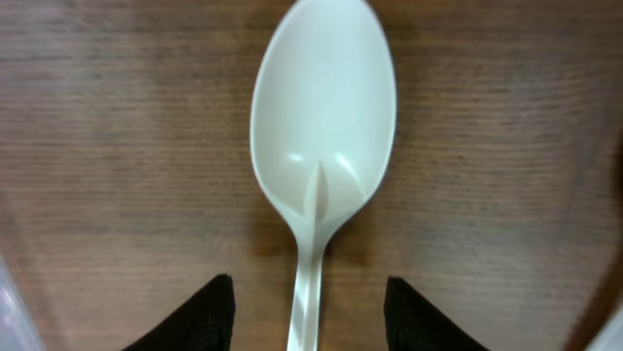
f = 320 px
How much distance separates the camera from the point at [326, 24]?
79 millimeters
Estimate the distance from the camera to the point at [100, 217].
105 millimeters
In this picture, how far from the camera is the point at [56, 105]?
93 millimeters
